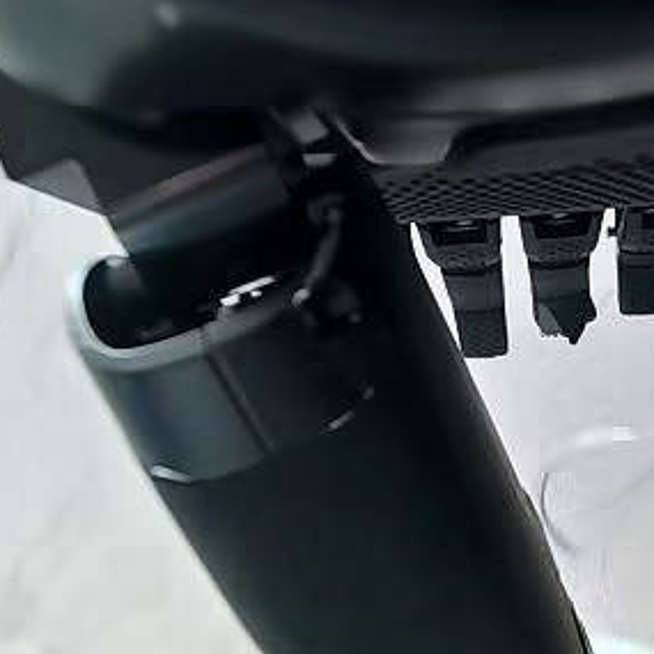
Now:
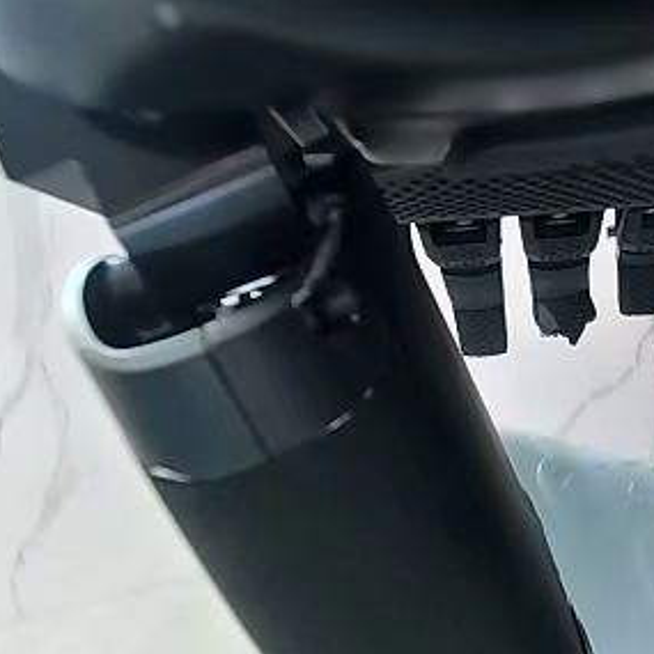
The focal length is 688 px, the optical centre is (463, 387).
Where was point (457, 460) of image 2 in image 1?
on the gripper
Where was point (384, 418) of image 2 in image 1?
on the gripper
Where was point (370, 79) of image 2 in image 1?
on the gripper
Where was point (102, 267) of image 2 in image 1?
on the gripper
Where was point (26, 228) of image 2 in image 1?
out of view
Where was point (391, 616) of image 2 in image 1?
on the gripper
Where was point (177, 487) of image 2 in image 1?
on the gripper
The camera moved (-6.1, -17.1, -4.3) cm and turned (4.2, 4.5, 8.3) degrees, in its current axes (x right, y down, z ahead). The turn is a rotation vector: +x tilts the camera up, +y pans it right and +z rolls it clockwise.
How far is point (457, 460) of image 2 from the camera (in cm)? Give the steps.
Same point in image 1: it moves with the camera, so can't triangulate
Estimated depth ≈ 6.6 cm
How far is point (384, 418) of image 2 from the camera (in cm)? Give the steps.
Same point in image 1: it moves with the camera, so can't triangulate
Estimated depth ≈ 6.1 cm
